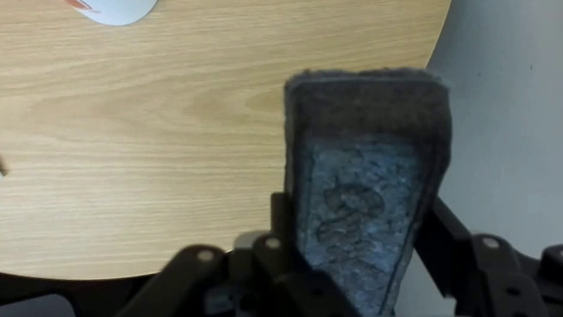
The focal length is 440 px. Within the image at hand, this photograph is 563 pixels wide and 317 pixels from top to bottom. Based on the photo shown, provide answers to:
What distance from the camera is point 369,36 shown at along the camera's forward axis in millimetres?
467

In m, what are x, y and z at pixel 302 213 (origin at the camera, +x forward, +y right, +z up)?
(0.136, 0.007, -0.017)

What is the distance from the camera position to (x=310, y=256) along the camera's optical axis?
0.15m

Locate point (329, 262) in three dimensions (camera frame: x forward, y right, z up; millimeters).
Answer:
(149, 16, -35)

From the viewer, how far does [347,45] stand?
46.5cm

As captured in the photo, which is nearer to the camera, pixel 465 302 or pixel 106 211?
pixel 465 302

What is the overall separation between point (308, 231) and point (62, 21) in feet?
1.27

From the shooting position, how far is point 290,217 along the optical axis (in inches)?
5.59

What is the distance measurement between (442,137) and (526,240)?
48.5 cm

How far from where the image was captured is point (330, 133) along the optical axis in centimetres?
11.9

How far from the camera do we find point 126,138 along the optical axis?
44.2 centimetres

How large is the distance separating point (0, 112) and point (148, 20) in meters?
0.17

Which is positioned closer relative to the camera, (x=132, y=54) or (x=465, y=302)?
(x=465, y=302)

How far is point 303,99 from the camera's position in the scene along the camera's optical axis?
12.2 cm

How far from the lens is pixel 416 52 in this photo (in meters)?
0.48

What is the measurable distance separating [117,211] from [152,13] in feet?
0.66

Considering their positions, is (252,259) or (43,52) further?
(43,52)
